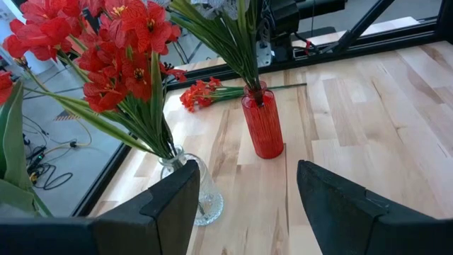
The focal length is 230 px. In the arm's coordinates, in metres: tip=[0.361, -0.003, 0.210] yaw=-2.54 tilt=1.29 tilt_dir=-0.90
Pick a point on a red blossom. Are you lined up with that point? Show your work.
Red blossom: at (144, 20)
Spot straight below the gripper: below the picture
Error right in the picture ≈ -0.046 m
Error up in the picture ≈ 0.076 m
Picture right, in the arm's axes = (cos(yaw), sin(yaw)) = (cos(-2.54), sin(-2.54)) = (-0.824, -0.566)
Picture up, in the arm's axes = (-sin(yaw), cos(yaw)) = (0.566, -0.824)
Move = error right × picture right + error up × picture up = -0.046 × (-0.824, -0.566) + 0.076 × (0.566, -0.824) = (0.081, -0.037) m
New position = tip + move = (0.361, -0.003) + (0.081, -0.037) = (0.442, -0.040) m
Distance to move = √(0.081² + (-0.037)²) = 0.089 m
Lined up (within 0.02 m)? 0.089 ≥ 0.02, so no
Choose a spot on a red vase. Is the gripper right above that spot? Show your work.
Red vase: at (258, 100)
Spot straight below the gripper: below the picture
Error right in the picture ≈ 0.011 m
Error up in the picture ≈ 0.222 m
Picture right, in the arm's axes = (cos(yaw), sin(yaw)) = (cos(-2.54), sin(-2.54)) = (-0.824, -0.566)
Picture up, in the arm's axes = (-sin(yaw), cos(yaw)) = (0.566, -0.824)
Move = error right × picture right + error up × picture up = 0.011 × (-0.824, -0.566) + 0.222 × (0.566, -0.824) = (0.117, -0.189) m
New position = tip + move = (0.361, -0.003) + (0.117, -0.189) = (0.478, -0.192) m
Distance to move = √(0.117² + (-0.189)²) = 0.222 m
Lined up (within 0.02 m)? 0.222 ≥ 0.02, so no
